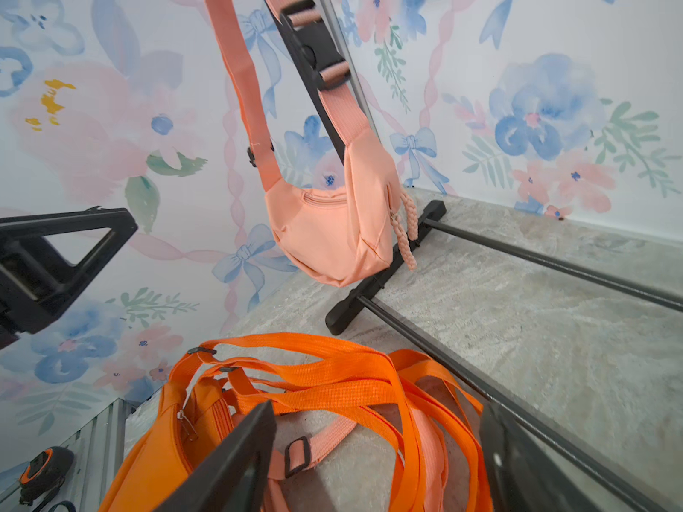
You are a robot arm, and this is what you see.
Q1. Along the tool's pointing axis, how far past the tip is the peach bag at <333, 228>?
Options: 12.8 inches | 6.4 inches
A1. 12.8 inches

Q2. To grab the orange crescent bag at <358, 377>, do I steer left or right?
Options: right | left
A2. left

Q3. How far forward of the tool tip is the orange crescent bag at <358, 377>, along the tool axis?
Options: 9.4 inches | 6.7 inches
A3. 6.7 inches

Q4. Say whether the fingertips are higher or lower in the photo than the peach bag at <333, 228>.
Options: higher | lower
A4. lower

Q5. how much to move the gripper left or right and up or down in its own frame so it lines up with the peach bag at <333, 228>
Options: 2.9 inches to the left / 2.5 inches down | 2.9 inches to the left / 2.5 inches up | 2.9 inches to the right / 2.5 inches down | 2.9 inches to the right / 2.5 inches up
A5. 2.9 inches to the left / 2.5 inches down

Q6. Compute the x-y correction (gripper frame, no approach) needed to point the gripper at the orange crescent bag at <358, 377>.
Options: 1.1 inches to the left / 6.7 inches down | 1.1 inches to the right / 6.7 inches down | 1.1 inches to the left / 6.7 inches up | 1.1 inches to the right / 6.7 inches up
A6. 1.1 inches to the left / 6.7 inches down

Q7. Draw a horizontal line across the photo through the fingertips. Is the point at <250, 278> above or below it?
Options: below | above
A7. above

